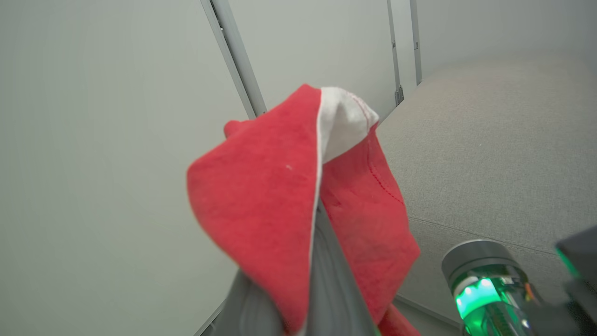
The photo places the point at (358, 30) at a depth of 1085 mm.
The photo places the point at (427, 236) at a depth of 388 mm.
The photo places the point at (189, 153) at a depth of 563 mm.
The photo places the point at (142, 106) at a depth of 478 mm.
The photo places the point at (396, 227) at a depth of 115 mm.
The photo places the point at (495, 94) at a depth of 639 mm.
